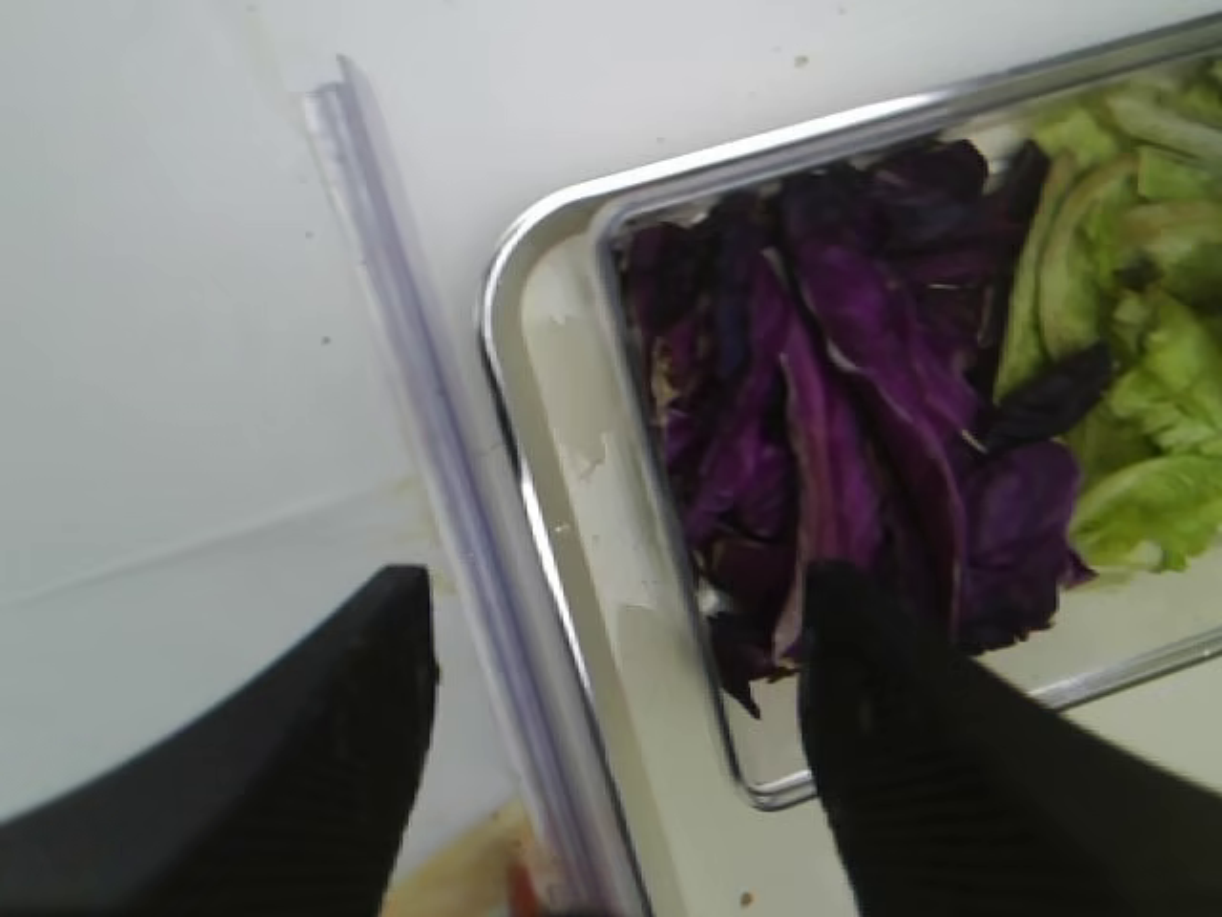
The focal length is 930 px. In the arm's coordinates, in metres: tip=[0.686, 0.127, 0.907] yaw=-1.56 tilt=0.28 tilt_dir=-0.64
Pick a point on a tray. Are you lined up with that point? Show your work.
Tray: pixel (600, 511)
Going straight down, the gripper lands at: (533, 460)
Error right in the image: about 0.017 m
Error up in the image: about -0.013 m
Image right, in the arm's axes = (cos(yaw), sin(yaw)) = (cos(-1.56), sin(-1.56)) = (0.011, -1.000)
Image up, in the arm's axes = (-sin(yaw), cos(yaw)) = (1.000, 0.011)
Move = error right * image right + error up * image up = 0.017 * (0.011, -1.000) + (-0.013) * (1.000, 0.011) = (-0.013, -0.017) m
Target = tip + move = (0.686, 0.127) + (-0.013, -0.017) = (0.673, 0.110) m
Length of the move = sqrt((-0.013)^2 + (-0.017)^2) = 0.021 m
Lined up (within 0.02 m)? 0.021 >= 0.02, so no
